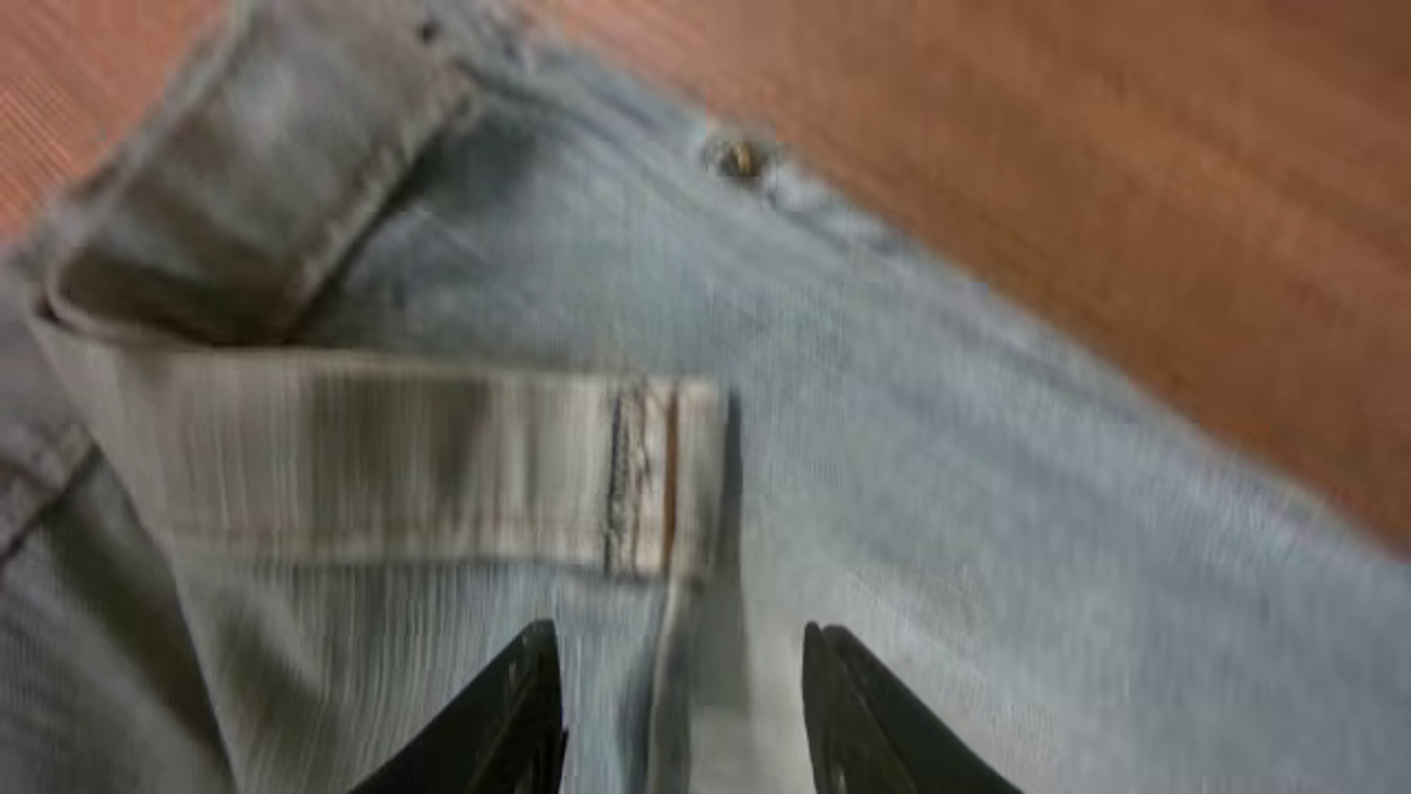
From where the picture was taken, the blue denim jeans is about 153 millimeters away.
